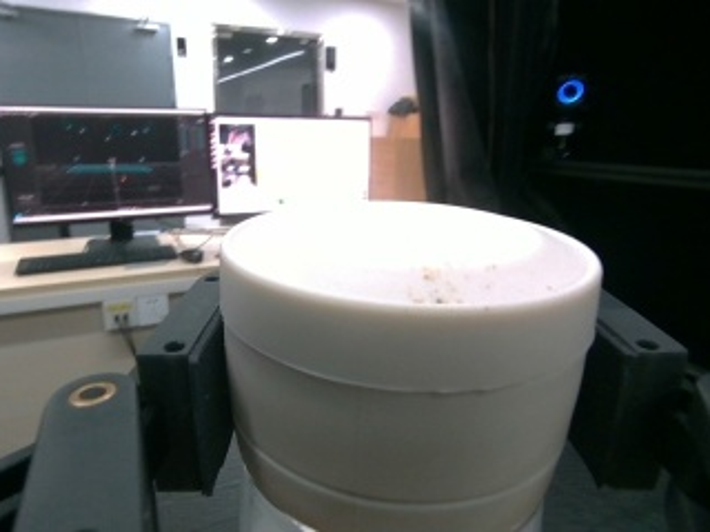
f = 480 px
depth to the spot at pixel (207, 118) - 159cm
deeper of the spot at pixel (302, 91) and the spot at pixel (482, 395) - the spot at pixel (302, 91)
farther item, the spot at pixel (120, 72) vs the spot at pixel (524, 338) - the spot at pixel (120, 72)
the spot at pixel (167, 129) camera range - 155cm
